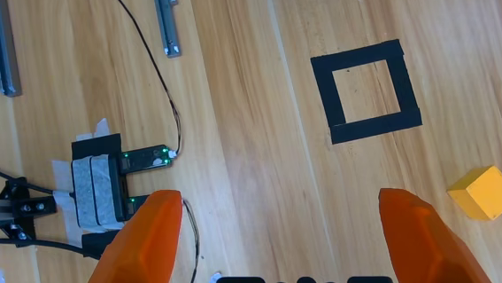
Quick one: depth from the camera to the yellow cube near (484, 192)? The camera sees the yellow cube near (484, 192) at a depth of 0.334 metres.
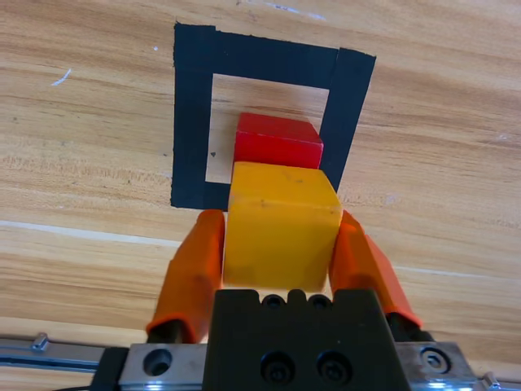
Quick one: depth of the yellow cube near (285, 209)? The camera sees the yellow cube near (285, 209) at a depth of 0.113 metres.
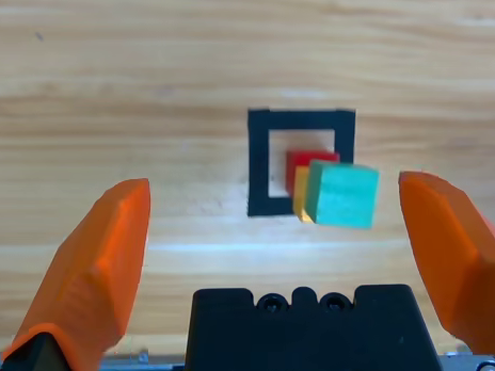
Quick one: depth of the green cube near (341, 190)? The camera sees the green cube near (341, 190) at a depth of 0.325 metres.
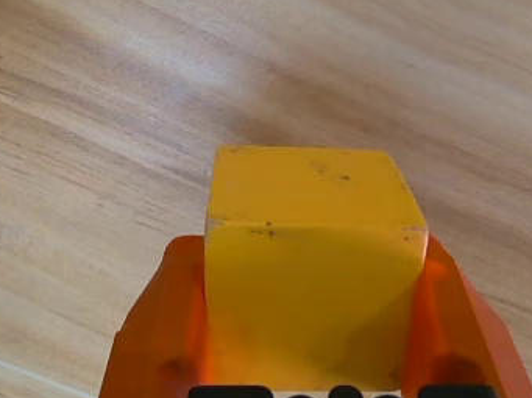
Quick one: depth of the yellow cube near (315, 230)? The camera sees the yellow cube near (315, 230) at a depth of 0.114 metres.
